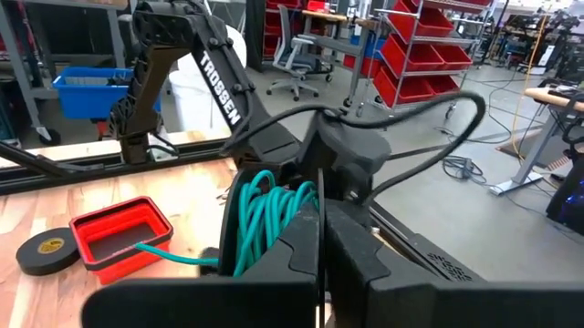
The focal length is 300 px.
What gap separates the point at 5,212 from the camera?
1.651ft

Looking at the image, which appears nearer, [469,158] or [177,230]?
[177,230]

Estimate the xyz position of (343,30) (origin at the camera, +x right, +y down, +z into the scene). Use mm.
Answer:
(632, -1703, 3712)

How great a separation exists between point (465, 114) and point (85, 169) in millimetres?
4275

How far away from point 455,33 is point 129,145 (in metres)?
3.435

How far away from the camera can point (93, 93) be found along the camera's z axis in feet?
5.624

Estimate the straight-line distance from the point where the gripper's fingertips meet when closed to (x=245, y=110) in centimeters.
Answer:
24.9

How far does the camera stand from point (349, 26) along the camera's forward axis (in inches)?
141.76

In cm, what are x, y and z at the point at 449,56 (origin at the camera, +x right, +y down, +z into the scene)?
(169.3, -118.0, 318.6)

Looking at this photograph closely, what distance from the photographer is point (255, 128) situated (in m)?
0.325

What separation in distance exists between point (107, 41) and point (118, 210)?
11.441ft

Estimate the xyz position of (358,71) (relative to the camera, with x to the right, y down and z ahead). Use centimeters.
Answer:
(75.8, -110.1, 345.5)

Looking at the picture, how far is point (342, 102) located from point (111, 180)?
3.290 meters

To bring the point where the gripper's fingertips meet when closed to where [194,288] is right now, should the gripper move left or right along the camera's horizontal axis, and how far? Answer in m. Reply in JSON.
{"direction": "left", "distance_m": 0.022}

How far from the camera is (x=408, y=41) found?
2.757m

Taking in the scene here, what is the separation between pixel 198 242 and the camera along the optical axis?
492 millimetres

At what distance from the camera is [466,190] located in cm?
222.0

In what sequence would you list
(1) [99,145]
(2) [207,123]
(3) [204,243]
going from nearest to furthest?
1. (3) [204,243]
2. (1) [99,145]
3. (2) [207,123]

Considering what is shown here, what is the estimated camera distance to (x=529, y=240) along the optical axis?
1.791 meters

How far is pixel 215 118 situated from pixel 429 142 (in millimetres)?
2100

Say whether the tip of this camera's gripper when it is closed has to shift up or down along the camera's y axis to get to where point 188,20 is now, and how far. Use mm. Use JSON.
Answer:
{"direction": "up", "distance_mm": 188}

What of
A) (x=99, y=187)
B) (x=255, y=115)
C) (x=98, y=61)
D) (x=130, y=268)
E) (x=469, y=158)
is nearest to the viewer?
(x=255, y=115)

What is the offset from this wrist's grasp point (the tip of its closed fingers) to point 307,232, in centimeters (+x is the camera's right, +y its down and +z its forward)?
(-0.7, 0.0, -3.0)

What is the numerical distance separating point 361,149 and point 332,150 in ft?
0.080

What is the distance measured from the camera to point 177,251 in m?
0.470

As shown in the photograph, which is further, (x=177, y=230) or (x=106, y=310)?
(x=177, y=230)

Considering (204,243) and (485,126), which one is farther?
(485,126)
